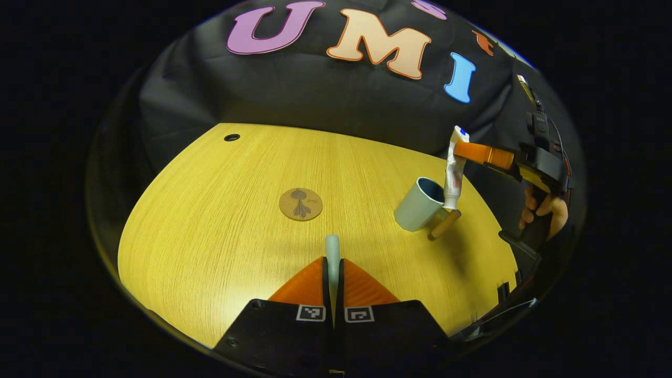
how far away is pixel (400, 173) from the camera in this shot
466 mm.
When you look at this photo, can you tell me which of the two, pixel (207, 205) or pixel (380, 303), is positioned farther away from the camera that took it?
That's pixel (207, 205).
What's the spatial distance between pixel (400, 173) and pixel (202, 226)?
About 504 mm apart.
